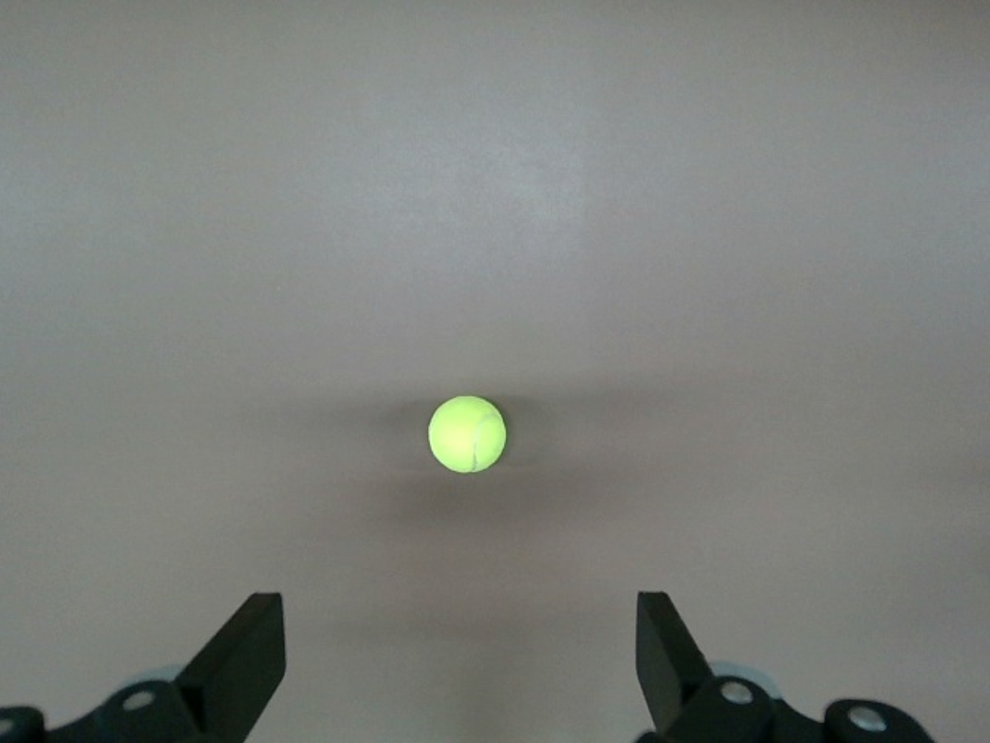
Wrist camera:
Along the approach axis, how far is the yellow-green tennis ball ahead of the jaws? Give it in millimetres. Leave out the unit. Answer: 306
